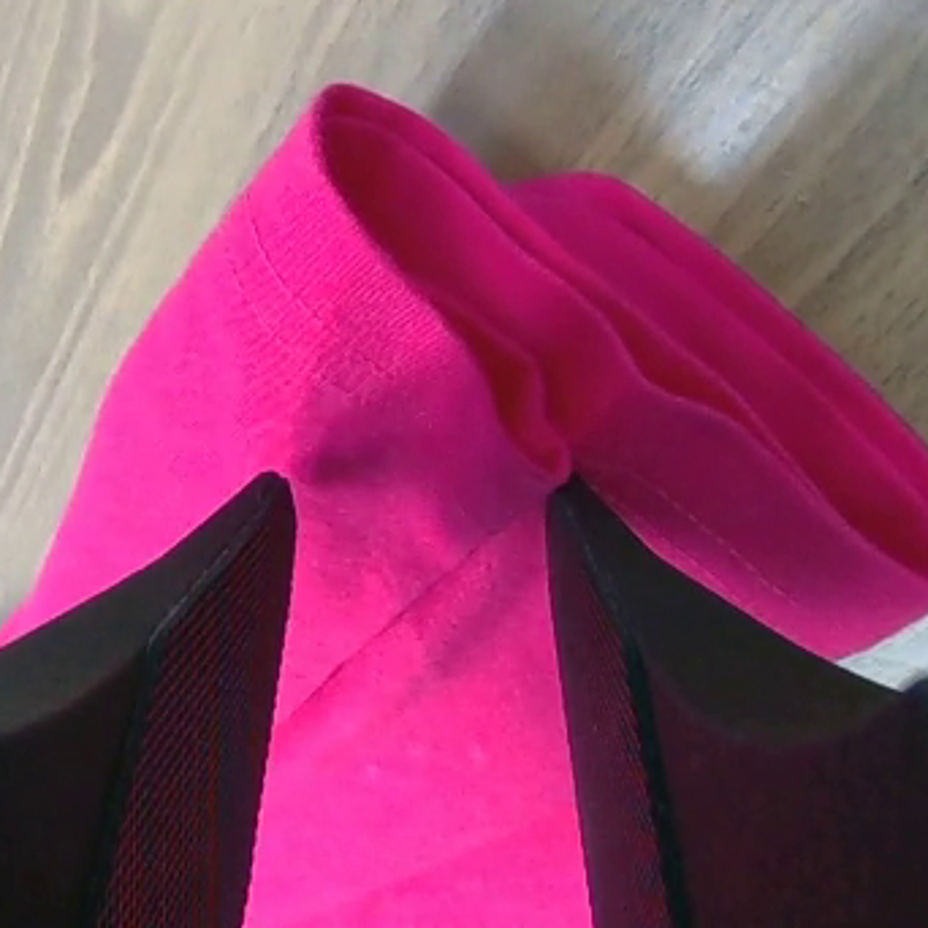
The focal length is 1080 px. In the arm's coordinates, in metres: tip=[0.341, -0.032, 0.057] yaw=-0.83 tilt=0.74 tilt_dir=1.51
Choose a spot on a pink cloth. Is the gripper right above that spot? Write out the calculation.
Pink cloth: at (413, 337)
Where the gripper would land: (426, 491)
Offset right in the image ≈ 0.001 m
Offset up in the image ≈ 0.025 m
Image right, in the arm's axes = (cos(yaw), sin(yaw)) = (cos(-0.83), sin(-0.83)) = (0.675, -0.738)
Image up, in the arm's axes = (-sin(yaw), cos(yaw)) = (0.738, 0.675)
Move = offset right × image right + offset up × image up = 0.001 × (0.675, -0.738) + 0.025 × (0.738, 0.675) = (0.019, 0.016) m
Goal = tip + move = (0.341, -0.032) + (0.019, 0.016) = (0.360, -0.016) m
Length of the move = √(0.019² + 0.016²) = 0.025 m
Lined up (within 0.02 m)? 0.025 ≥ 0.02, so no
